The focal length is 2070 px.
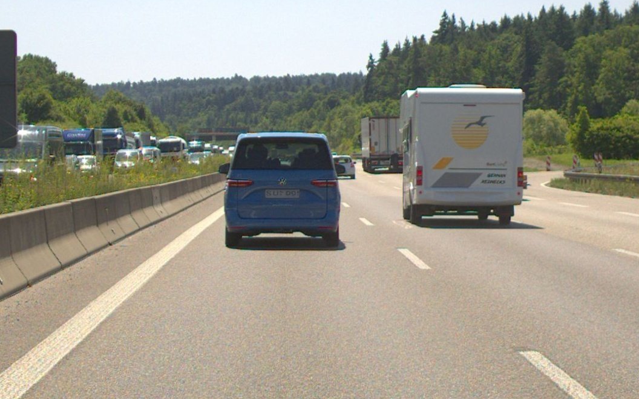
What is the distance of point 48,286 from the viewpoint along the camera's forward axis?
22329mm

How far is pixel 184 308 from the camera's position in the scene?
19376mm

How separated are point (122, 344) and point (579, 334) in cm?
378

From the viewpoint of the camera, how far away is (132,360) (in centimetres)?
1467

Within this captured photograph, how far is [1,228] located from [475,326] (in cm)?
609

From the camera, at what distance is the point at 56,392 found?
1273cm

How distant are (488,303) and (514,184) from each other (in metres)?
22.9

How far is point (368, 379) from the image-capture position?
529 inches

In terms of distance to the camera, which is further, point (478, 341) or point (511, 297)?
point (511, 297)

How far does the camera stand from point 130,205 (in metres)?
36.6

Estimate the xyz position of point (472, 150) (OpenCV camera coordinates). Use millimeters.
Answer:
(3186, -1016, 43049)

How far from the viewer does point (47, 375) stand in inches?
540

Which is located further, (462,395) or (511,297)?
(511,297)

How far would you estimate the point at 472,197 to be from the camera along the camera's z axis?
43.1m

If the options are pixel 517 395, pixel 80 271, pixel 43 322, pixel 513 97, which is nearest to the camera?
pixel 517 395

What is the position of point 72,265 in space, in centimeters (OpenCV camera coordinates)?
(-307, 81, 2582)

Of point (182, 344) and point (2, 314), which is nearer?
point (182, 344)

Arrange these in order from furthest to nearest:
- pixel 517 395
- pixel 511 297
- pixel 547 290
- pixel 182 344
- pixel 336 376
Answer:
1. pixel 547 290
2. pixel 511 297
3. pixel 182 344
4. pixel 336 376
5. pixel 517 395

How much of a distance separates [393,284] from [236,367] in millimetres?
8811

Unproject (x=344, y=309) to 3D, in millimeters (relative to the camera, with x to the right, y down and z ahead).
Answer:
(227, 1019, 19408)

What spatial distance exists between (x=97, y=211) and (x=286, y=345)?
15.3m

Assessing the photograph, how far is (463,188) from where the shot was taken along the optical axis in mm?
42964

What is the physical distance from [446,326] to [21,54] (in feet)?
40.1
